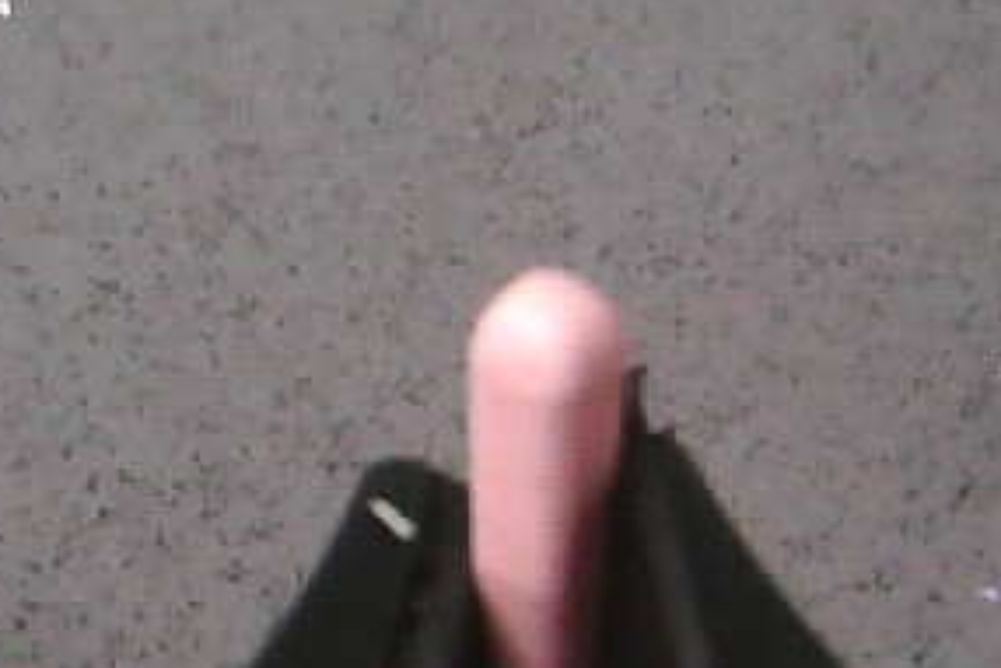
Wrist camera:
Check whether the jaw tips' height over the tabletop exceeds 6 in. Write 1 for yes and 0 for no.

1

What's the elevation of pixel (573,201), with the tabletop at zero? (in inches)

around 0.0 in

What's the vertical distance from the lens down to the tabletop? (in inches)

around 14.1 in

